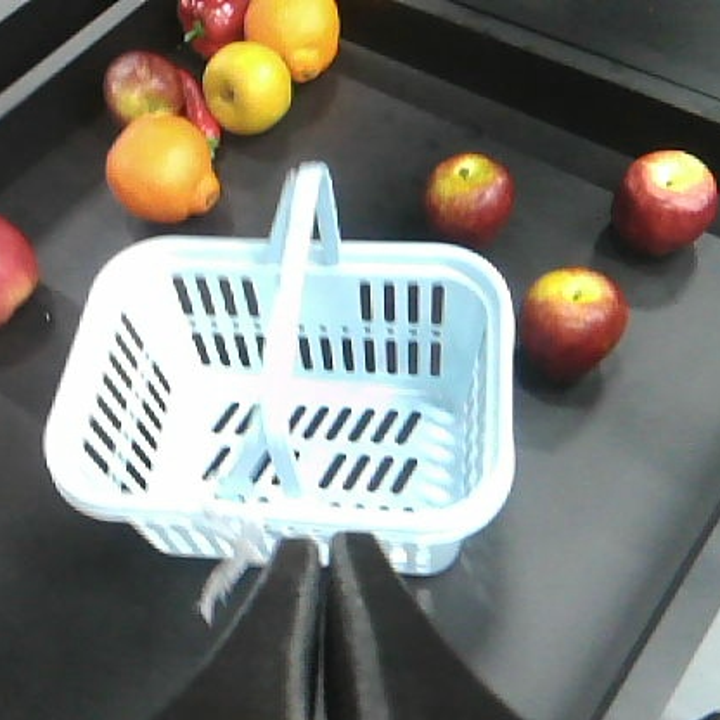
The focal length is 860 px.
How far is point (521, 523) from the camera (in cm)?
60.3
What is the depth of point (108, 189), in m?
0.819
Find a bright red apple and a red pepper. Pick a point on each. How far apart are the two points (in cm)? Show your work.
Bright red apple: pixel (667, 194), depth ≈ 65.6 cm
Red pepper: pixel (206, 38), depth ≈ 84.6 cm
Gap across the image ≈ 42.3 cm
Depth gap = 84.6 - 65.6 = 19.0 cm
Distance = √(gap across the image² + depth gap²) = √(42.3² + 19.0²) = 46.4 cm
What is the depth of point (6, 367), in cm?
72.0
